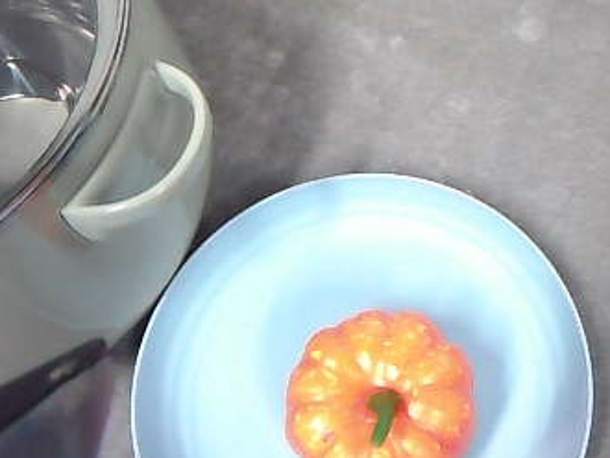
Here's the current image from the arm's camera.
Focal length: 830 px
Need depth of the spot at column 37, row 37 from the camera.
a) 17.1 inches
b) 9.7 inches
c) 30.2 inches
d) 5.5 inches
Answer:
a
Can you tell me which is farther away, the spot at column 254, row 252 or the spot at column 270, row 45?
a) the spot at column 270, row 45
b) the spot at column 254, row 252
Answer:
a
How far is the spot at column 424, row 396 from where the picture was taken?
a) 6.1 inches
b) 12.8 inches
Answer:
b
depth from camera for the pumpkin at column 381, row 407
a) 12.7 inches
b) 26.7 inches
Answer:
a
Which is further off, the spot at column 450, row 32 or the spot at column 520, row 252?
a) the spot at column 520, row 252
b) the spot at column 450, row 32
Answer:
b
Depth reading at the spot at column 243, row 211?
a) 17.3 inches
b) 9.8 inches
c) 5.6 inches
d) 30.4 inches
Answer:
a
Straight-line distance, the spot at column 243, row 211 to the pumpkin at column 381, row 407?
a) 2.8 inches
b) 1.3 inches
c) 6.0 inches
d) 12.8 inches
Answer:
c
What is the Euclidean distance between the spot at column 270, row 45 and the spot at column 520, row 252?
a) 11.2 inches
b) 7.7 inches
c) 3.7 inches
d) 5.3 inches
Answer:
b
